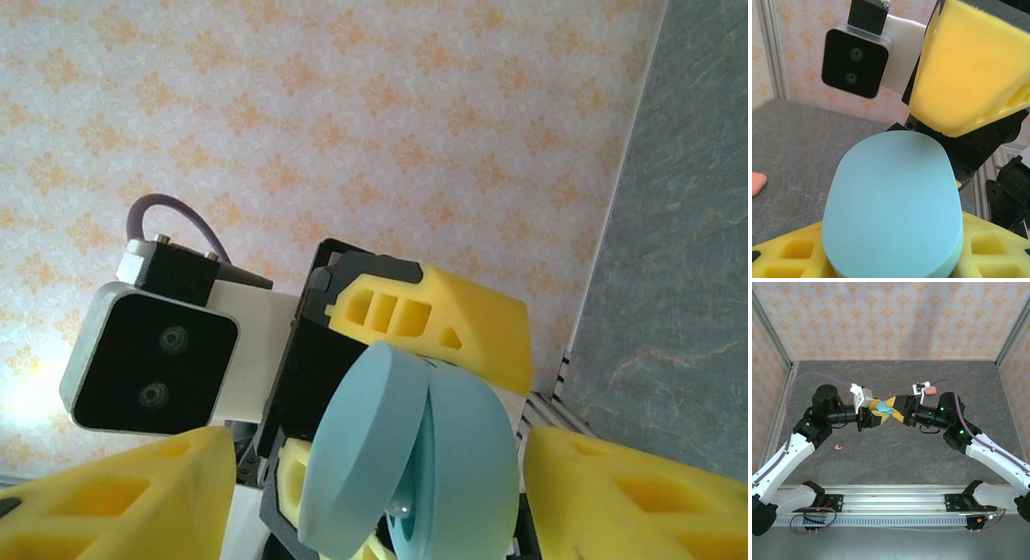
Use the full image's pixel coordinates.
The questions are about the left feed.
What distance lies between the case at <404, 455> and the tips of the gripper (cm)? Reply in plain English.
Measured at the fingertips, my distance to the case at <404, 455> is 1.8 centimetres.
